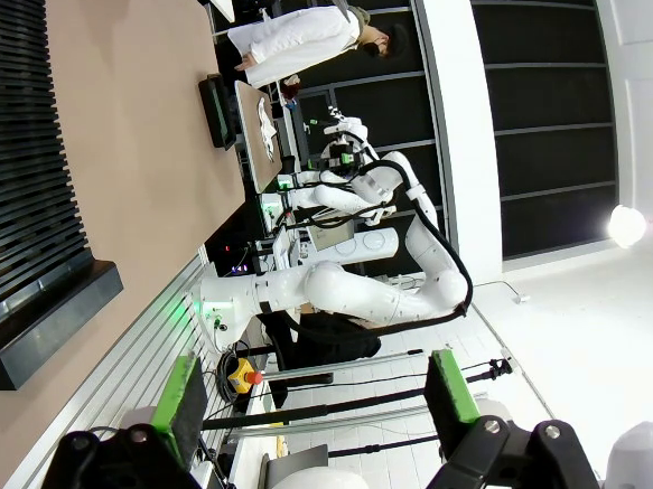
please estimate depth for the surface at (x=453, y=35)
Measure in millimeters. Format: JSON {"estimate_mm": 4140}
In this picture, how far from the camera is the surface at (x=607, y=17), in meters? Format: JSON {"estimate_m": 3.924}
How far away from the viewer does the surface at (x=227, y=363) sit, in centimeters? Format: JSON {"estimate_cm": 110.5}
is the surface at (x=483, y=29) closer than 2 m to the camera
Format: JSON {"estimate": false}
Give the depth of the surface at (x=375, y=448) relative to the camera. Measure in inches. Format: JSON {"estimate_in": 59.1}
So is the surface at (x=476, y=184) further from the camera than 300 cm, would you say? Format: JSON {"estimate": true}
